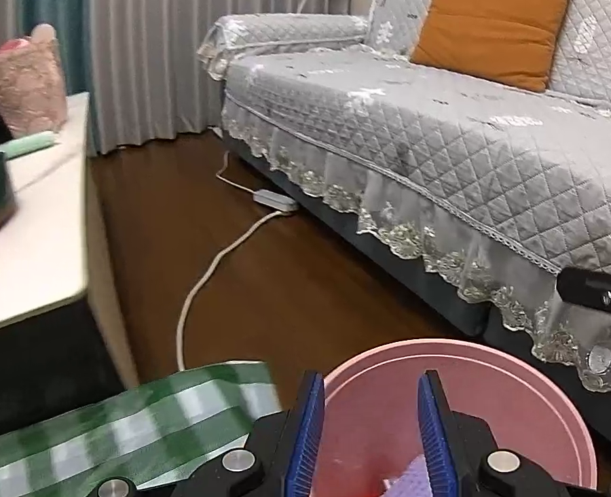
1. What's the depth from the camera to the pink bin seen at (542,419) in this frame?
0.322 m or so.
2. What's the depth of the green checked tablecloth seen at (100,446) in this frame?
0.252 m or so.
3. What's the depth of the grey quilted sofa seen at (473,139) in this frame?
0.570 m or so.
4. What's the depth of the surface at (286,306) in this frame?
0.881 m or so.
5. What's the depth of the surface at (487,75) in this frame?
1.068 m or so.
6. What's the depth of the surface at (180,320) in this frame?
0.842 m or so.
